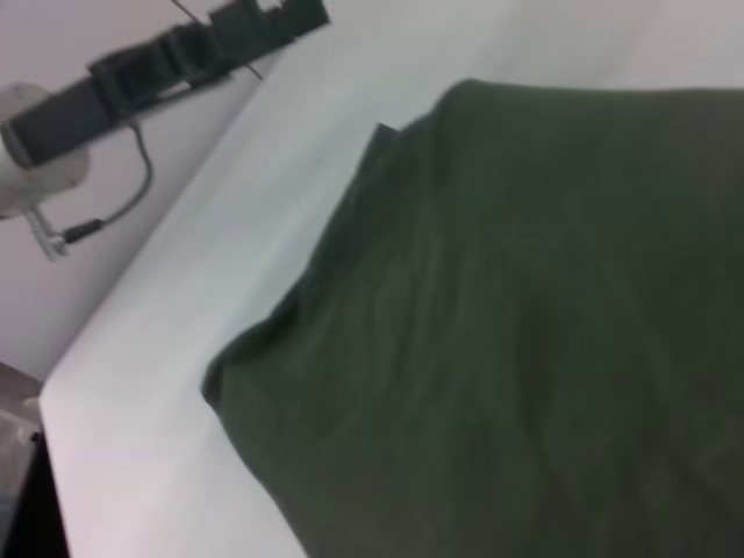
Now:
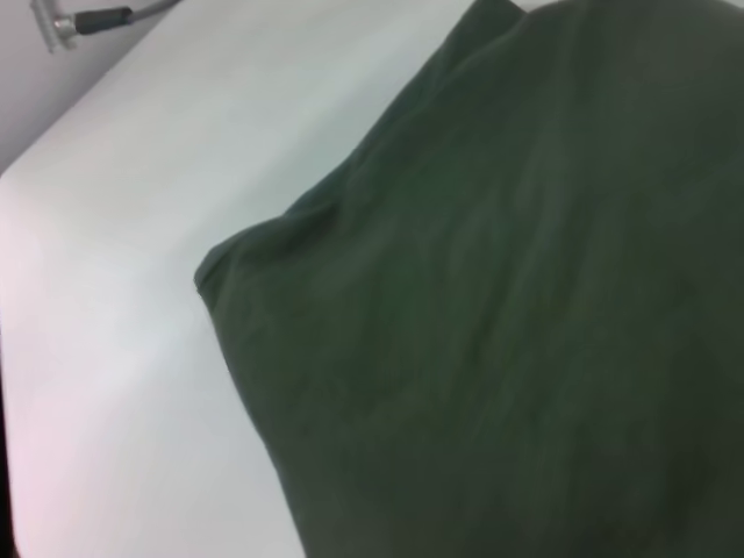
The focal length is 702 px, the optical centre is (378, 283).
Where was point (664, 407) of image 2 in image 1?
[524, 358]
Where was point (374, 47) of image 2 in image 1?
[318, 189]
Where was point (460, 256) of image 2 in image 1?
[387, 308]
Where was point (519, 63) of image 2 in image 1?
[402, 164]
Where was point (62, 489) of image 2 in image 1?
out of view
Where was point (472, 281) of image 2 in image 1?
[398, 323]
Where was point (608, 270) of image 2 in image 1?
[484, 284]
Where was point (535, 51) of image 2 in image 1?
[410, 153]
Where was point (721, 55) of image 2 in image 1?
[523, 119]
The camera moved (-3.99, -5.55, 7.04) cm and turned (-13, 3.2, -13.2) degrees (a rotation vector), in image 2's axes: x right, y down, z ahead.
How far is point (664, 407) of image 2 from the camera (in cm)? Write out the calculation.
In image 1: (524, 358)
Lens distortion: small
Corrected for the turn = (524, 358) rotated by (13, -3.2, 13.2) degrees = (481, 226)
Shift in x = 481 - 664 = -183 px
Pixels from centre = 481 - 378 = 103 px
Depth = (focal length * move right - pixels from centre * move ahead) / shift = (702 * (-3.99) - 103 * 7.04) / (-183) = (-2800.98 - 725.12) / (-183) = -3526.1 / (-183) = 19.3 cm
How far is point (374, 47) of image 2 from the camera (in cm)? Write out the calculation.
In image 1: (318, 189)
Lens distortion: small
Corrected for the turn = (318, 189) rotated by (13, -3.2, 13.2) degrees = (317, 2)
Shift in x = 317 - 374 = -57 px
Pixels from centre = 317 - 378 = -61 px
Depth = (focal length * move right - pixels from centre * move ahead) / shift = (702 * (-3.99) - (-61) * 7.04) / (-57) = (-2800.98 - (-429.44)) / (-57) = -2371.54 / (-57) = 41.6 cm
